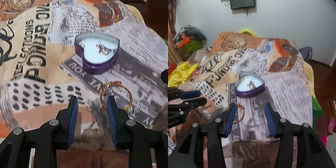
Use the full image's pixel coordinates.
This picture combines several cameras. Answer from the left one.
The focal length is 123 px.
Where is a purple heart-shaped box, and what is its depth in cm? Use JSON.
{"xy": [98, 68], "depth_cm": 22.9}
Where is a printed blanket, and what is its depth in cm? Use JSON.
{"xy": [23, 51], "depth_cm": 23.7}
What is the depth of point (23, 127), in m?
0.126
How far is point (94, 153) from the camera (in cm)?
12.9
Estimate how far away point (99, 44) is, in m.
0.268
